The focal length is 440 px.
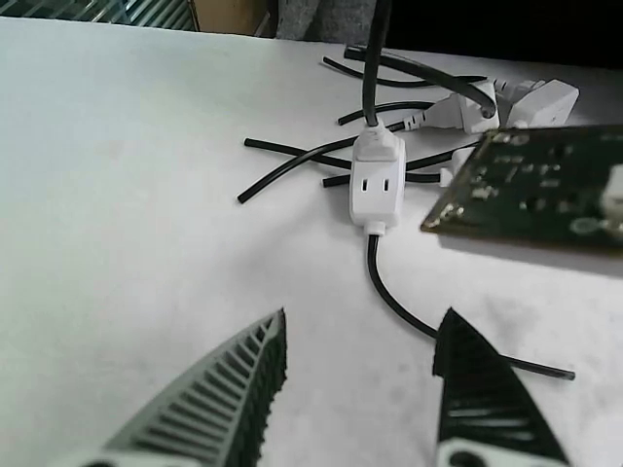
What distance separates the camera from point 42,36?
395mm

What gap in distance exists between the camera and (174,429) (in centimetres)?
8.3

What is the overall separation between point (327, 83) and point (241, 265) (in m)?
0.176

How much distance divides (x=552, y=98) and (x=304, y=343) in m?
0.218

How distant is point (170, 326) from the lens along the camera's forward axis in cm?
22.1

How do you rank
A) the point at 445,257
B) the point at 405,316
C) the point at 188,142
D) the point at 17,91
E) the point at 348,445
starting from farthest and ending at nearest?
1. the point at 17,91
2. the point at 188,142
3. the point at 445,257
4. the point at 405,316
5. the point at 348,445

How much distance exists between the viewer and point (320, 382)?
0.202m

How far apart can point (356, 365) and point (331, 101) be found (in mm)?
202

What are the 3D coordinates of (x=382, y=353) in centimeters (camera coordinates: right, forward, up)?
(3.3, 21.0, -5.7)

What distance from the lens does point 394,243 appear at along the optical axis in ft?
0.818

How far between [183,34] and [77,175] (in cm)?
17.7

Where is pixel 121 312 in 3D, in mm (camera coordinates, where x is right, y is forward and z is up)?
(-98, 226, -40)

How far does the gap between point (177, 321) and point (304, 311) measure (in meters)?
0.064

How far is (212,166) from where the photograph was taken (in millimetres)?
290

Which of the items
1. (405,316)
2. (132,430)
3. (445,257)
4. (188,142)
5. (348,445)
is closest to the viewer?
(132,430)

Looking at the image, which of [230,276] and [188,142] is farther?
[188,142]

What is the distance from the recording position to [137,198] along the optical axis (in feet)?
0.900

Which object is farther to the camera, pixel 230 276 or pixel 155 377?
pixel 230 276

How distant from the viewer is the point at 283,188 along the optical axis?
277 millimetres

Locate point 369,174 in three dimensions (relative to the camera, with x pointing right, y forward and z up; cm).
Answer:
(3.2, 24.4, 3.3)

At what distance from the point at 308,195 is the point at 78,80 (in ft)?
0.734

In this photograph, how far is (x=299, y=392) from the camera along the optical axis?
0.656 feet

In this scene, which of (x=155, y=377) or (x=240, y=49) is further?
(x=240, y=49)
